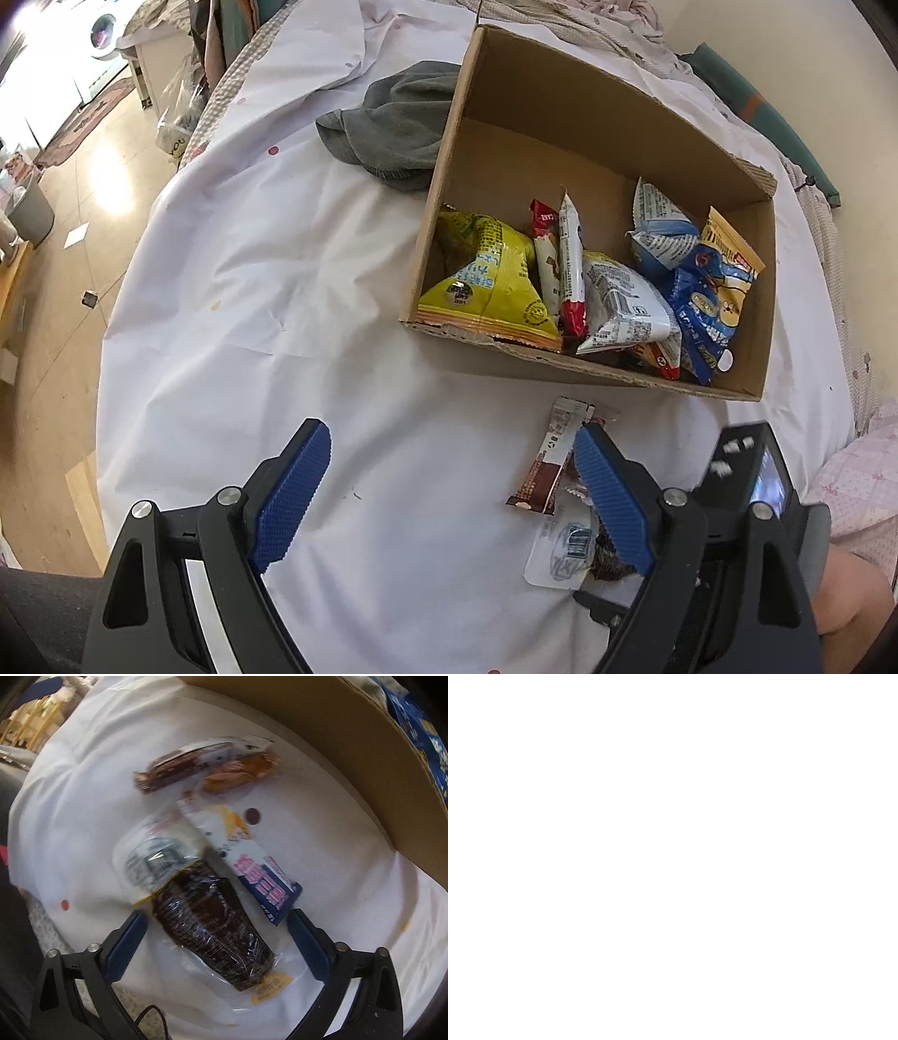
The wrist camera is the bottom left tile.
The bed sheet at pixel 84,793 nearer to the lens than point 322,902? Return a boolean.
false

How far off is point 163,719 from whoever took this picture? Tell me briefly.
Point 163,719 sits 10.9 centimeters from the camera.

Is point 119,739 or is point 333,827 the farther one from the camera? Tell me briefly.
Of the pair point 119,739 and point 333,827, the one farther out is point 119,739.

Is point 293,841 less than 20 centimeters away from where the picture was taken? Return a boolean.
true

